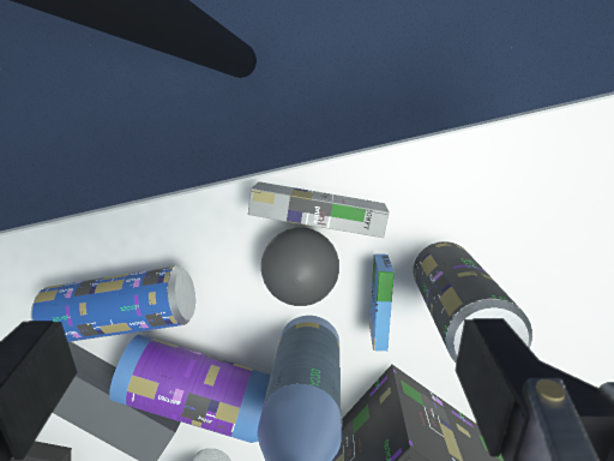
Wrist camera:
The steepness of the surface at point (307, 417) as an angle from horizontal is 67°.
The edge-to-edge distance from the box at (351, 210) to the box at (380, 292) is 2.5 centimeters.
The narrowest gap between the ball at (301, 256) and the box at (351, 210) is 0.5 centimeters.
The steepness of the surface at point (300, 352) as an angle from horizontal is 90°.
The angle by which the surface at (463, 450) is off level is 90°.
